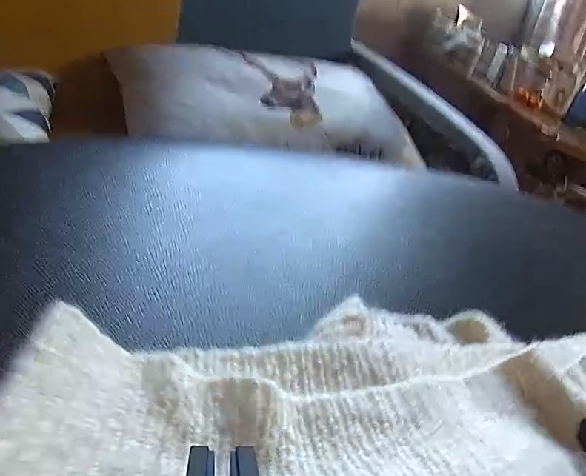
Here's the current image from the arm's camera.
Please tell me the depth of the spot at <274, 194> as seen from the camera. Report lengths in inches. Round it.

13 inches

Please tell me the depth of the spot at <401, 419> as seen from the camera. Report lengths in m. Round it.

0.17 meters

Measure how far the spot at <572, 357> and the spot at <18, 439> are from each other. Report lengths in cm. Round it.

29 centimeters

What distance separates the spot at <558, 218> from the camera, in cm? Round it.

54 centimeters

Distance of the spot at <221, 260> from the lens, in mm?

248 millimeters

